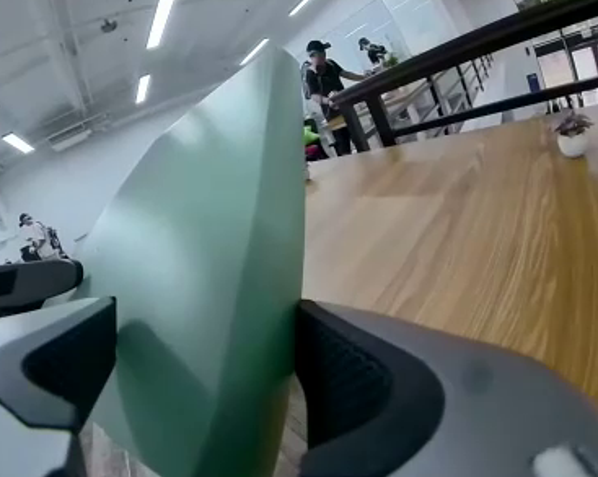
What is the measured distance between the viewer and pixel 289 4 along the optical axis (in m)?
4.149

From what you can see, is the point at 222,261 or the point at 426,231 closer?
the point at 222,261

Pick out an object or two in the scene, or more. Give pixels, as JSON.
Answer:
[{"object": "table", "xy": [504, 235]}, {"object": "green board", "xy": [212, 241]}]

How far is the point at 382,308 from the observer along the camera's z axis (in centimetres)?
34.6

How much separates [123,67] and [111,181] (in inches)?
100.34

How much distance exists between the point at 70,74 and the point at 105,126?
6.205ft

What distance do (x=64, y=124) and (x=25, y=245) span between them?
9.079 ft

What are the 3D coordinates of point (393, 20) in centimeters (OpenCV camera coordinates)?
(220.9, -396.2, 379.4)

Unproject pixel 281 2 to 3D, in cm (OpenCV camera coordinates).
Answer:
(4.2, -525.6, 412.0)

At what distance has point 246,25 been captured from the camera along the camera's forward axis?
458.0cm

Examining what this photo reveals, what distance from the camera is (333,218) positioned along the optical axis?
24.62 inches

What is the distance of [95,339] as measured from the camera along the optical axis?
0.081m

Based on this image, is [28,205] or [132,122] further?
[132,122]

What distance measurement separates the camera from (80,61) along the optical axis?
80.50 inches

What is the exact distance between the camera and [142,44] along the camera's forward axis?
2.911m

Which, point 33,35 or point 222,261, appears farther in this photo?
point 33,35

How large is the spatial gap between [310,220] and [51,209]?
18.879ft

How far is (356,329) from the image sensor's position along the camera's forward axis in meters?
0.093
